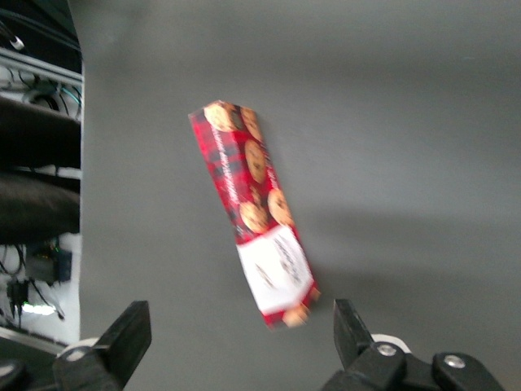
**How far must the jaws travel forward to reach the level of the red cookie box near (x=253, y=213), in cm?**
Roughly 18 cm.

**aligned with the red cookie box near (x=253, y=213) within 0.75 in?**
Yes.

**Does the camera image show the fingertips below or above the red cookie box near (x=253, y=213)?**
Below.

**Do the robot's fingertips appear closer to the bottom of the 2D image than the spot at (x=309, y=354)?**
No.

